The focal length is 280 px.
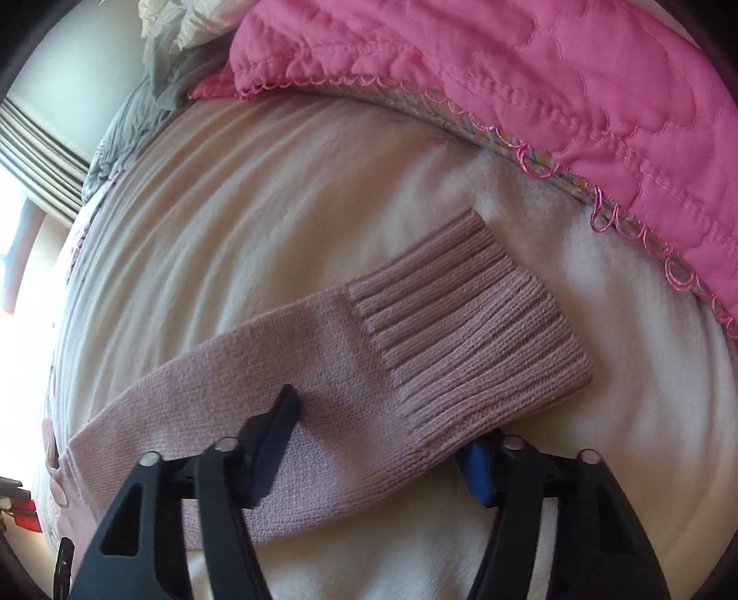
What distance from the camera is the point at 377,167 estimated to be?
0.134 metres

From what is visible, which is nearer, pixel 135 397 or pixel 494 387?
pixel 494 387

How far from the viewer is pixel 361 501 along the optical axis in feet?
0.300

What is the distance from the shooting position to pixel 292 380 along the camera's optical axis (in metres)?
0.112

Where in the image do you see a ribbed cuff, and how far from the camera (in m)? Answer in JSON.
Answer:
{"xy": [471, 322], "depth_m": 0.102}

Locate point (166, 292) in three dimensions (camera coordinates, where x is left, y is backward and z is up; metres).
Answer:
(0.129, -0.146, 0.014)

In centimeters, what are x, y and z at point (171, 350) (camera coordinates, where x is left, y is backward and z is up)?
(11.7, -13.6, -2.1)

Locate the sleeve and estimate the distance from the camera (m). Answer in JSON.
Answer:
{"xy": [351, 369], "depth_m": 0.108}

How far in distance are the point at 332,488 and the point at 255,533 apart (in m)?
0.046

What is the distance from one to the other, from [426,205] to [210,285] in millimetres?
121

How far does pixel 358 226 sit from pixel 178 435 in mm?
140

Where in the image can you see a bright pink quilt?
(530, 92)

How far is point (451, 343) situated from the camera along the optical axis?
102mm

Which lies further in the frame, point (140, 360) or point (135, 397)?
point (140, 360)

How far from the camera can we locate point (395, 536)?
0.292 ft

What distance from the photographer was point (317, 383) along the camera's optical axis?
4.31 inches

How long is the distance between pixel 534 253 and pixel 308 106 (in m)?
0.188

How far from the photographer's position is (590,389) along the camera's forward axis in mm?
89

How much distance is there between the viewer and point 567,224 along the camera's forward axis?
0.107m
